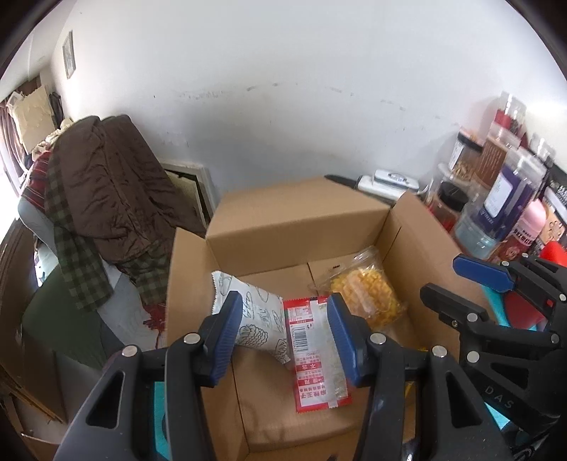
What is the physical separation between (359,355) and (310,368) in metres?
0.162

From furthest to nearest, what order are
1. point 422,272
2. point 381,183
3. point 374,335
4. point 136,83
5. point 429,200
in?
point 136,83
point 381,183
point 429,200
point 422,272
point 374,335

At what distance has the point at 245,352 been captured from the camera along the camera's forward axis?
22.2cm

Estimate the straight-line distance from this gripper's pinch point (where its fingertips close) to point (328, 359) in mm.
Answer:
131

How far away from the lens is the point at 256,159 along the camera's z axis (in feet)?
1.899

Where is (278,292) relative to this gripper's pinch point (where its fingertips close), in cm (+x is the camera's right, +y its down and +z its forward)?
(-0.5, 3.3, 14.4)

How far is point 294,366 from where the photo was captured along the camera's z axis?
0.670ft

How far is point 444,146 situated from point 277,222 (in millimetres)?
373

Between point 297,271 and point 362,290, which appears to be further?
point 297,271

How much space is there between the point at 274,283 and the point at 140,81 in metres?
0.867

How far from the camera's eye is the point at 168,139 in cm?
68.5

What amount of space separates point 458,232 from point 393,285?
0.127m

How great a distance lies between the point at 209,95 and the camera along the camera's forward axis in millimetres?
481

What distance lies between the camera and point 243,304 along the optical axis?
19.0 cm

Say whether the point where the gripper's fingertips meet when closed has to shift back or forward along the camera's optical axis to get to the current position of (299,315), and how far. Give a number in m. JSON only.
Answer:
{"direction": "forward", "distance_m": 0.112}

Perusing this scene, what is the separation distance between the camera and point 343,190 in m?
0.349

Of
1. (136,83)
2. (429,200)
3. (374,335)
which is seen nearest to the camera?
(374,335)

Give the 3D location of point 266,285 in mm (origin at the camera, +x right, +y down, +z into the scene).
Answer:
(-21, 60, 281)

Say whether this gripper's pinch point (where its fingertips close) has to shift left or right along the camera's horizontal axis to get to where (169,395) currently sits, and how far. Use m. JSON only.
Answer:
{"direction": "left", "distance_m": 0.034}

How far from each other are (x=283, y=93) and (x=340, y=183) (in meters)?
0.240

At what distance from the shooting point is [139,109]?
624 mm

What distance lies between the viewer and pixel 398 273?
0.845 feet

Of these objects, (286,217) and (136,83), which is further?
(136,83)

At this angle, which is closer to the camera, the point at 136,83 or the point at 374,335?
the point at 374,335

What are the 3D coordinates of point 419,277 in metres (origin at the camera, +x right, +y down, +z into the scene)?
(0.161, 0.044, 0.216)

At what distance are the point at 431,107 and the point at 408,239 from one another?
0.279 meters

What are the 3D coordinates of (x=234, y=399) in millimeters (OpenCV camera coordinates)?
(-51, 171, 183)
